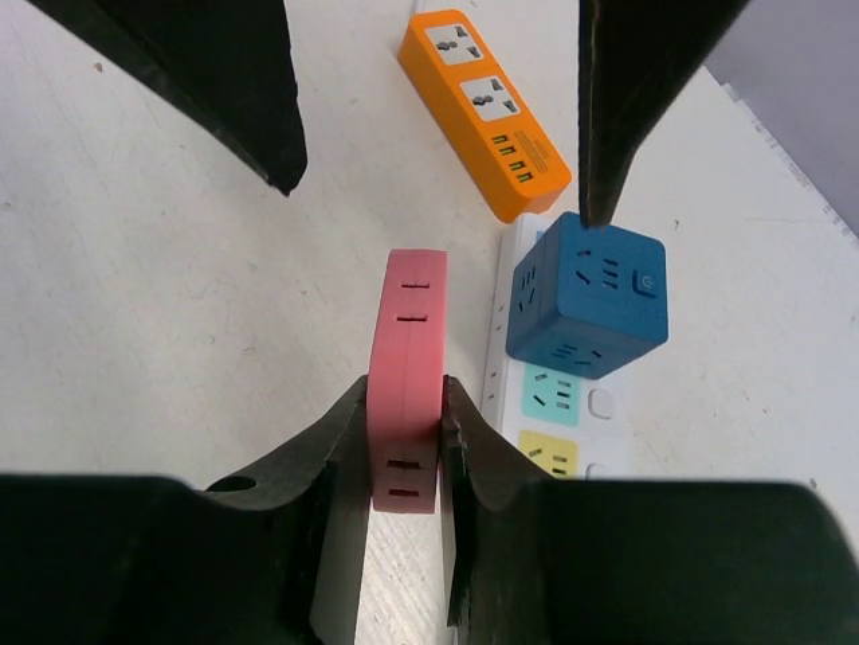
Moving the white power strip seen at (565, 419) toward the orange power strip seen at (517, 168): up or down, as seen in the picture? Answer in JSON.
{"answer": "up"}
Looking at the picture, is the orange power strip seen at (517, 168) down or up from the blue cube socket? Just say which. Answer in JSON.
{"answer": "up"}
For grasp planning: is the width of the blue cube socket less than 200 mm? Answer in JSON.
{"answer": true}
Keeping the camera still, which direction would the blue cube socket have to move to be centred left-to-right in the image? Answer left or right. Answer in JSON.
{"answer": "left"}
